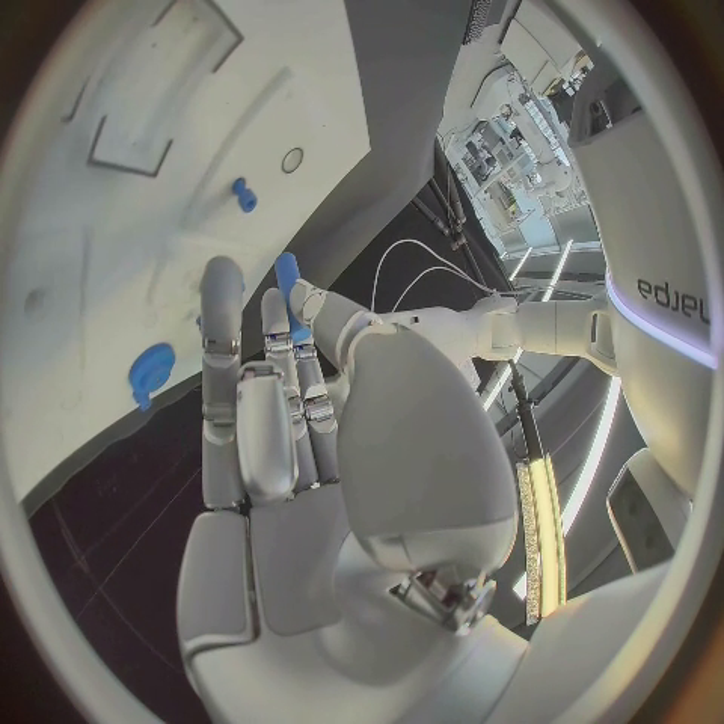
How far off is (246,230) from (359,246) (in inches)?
17.59

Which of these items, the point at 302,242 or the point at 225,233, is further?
the point at 302,242

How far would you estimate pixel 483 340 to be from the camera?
0.370 metres

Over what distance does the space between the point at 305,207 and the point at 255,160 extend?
0.108 meters

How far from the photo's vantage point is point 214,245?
14.3 centimetres

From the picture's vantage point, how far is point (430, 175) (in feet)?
1.559

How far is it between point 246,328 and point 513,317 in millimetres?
542

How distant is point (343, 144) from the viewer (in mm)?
165

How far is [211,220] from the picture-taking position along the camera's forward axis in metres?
0.122

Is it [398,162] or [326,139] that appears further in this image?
[398,162]

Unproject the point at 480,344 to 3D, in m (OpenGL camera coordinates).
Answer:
(0.258, 0.027, -0.371)

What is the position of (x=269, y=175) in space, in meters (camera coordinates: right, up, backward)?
(-0.071, 0.122, -0.132)

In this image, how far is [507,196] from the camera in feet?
7.176

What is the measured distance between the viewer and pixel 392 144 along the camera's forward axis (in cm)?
22.3

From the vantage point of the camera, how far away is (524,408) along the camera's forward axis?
0.500m

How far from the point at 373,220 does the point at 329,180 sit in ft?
0.950

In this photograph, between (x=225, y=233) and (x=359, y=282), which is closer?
(x=225, y=233)
